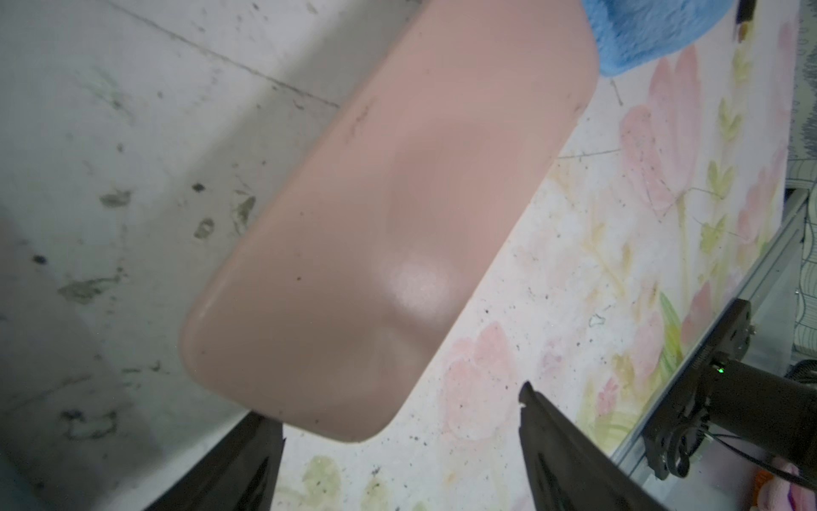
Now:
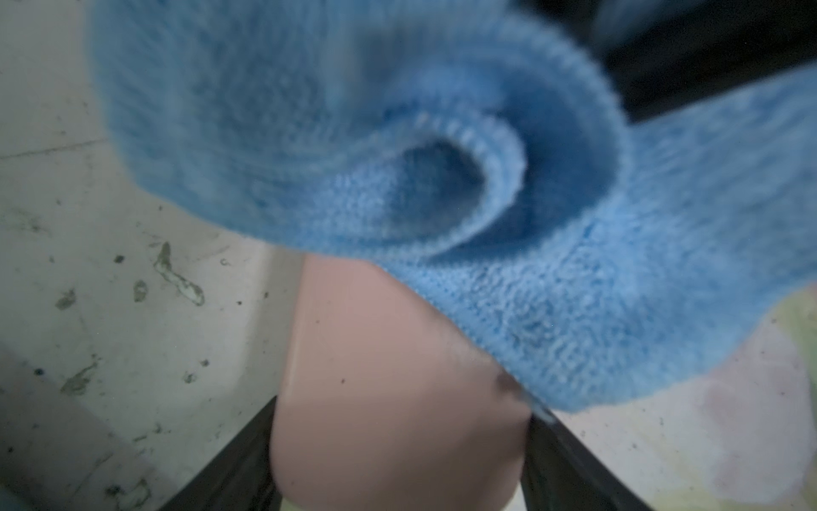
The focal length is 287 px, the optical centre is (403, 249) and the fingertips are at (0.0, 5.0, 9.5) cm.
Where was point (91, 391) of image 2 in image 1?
[97, 305]
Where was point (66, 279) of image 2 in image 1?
[127, 177]
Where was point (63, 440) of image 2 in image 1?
[34, 345]
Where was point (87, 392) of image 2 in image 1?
[92, 304]
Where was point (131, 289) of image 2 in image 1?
[197, 222]
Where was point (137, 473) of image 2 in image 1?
[109, 404]
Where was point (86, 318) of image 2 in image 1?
[131, 228]
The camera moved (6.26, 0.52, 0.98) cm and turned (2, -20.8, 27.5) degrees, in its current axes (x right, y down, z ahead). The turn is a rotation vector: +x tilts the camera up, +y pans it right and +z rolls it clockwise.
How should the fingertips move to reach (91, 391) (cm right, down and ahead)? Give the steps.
In image 1: (97, 305)
Lens distortion: small
Corrected for the turn = (97, 305) rotated by (-2, 20.8, -27.5) degrees = (303, 387)
Parallax in x = 303 - 91 = 212 px
Pixels from centre = 303 - 403 = -100 px
Depth = (focal length × move right - pixels from centre × move ahead) / parallax = (287 × 6.26 - (-100) × 0.98) / 212 = (1796.62 - (-98)) / 212 = 1894.62 / 212 = 8.9 cm
Right of the camera ≈ -9.7 cm
Down from the camera ≈ 4.2 cm
From the fingertips = (right, down, depth) - fingertips = (-9.7, 4.2, 8.9) - (0.0, 5.0, 9.5) = (-9.7, -0.8, -0.6) cm
Between the fingers? no
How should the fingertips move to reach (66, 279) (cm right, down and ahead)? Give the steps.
In image 1: (127, 177)
Lens distortion: small
Corrected for the turn = (127, 177) rotated by (-2, 20.8, -27.5) degrees = (279, 286)
Parallax in x = 279 - 66 = 213 px
Pixels from centre = 279 - 403 = -124 px
Depth = (focal length × move right - pixels from centre × move ahead) / parallax = (287 × 6.26 - (-124) × 0.98) / 213 = (1796.62 - (-121.52)) / 213 = 1918.14 / 213 = 9.0 cm
Right of the camera = (x - centre x) × depth / focal length = (66 - 403) × 9.0 / 287 = -10.6 cm
Down from the camera = (y - centre y) × depth / focal length = (279 - 249) × 9.0 / 287 = 0.9 cm
From the fingertips = (right, down, depth) - fingertips = (-10.6, 0.9, 9.0) - (0.0, 5.0, 9.5) = (-10.6, -4.1, -0.5) cm
Between the fingers? no
